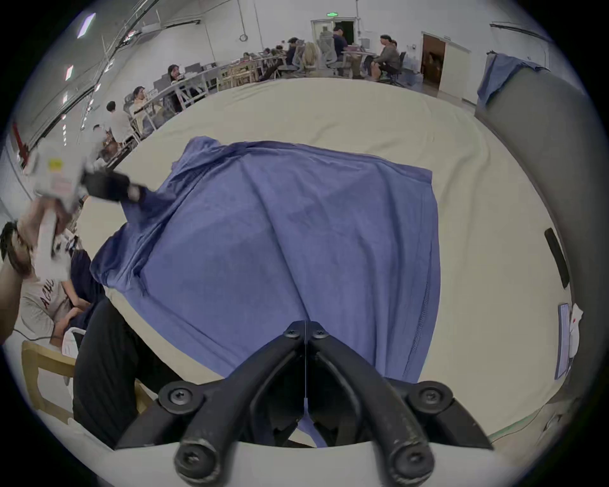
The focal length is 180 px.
Question: the depth at the surface at (307,235)? Roughly is fine.
Answer: Approx. 21 cm.

Question: Could you tell me how far apart the surface at (190,302) and the surface at (214,334) really are? Roughly is fine.
Answer: Approx. 5 cm.

Question: How far does the camera sit from the surface at (190,302)? Roughly is fine.
Answer: Approx. 19 cm.

